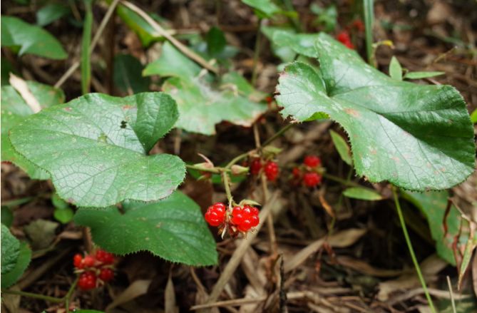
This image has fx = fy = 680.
Which lies at a shorter distance from the camera: the thin stem seen at (257, 53) or the red berry seen at (244, 217)? Format: JSON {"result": "red berry"}
Give your best guess for how wide the red berry seen at (244, 217) is. In millimetres, please. Format: JSON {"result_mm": 12}
Do you know how wide the dry stick seen at (266, 197) is? In millimetres, please. Format: JSON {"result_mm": 3}
From the camera, how far is the green leaf seen at (384, 119)? In millimetres, please. Format: JSON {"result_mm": 328}
Guess how far the dry stick seen at (266, 197) is from the lens. In millimetres, please. Format: JSON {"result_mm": 400}
